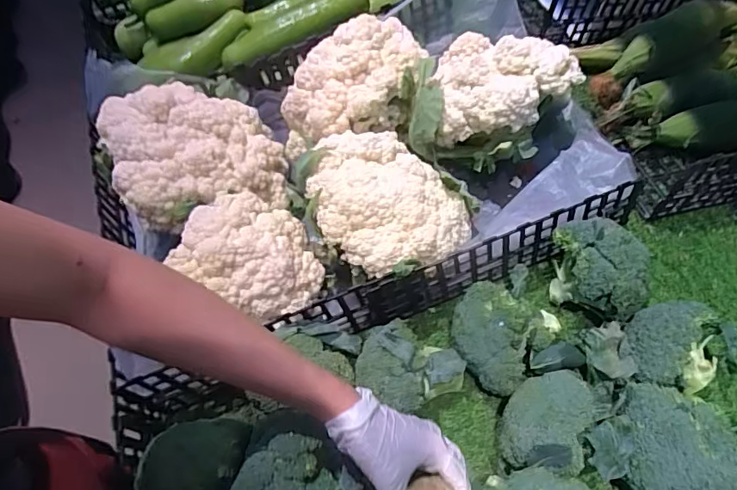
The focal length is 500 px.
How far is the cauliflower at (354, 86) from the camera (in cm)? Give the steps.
Edges: (398, 20), (291, 158)
True size ≈ 24.6 cm
Size in pixels = √((398 − 291)² + (158 − 20)²) = 175 px
Distance from the camera = focal length × true size / size in pixels = 500 × 24.6 / 175 = 70.3 cm
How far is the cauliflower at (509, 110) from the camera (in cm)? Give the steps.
Edges: (433, 78), (584, 78)
True size ≈ 21.0 cm
Size in pixels = 584 − 433 = 151 px
Distance from the camera = focal length × true size / size in pixels = 500 × 21.0 / 151 = 69.5 cm
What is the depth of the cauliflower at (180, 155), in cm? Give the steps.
Edges: (100, 143), (283, 145)
True size ≈ 25.5 cm
Size in pixels = √((283 − 100)² + (145 − 143)²) = 183 px
Distance from the camera = focal length × true size / size in pixels = 500 × 25.5 / 183 = 69.7 cm
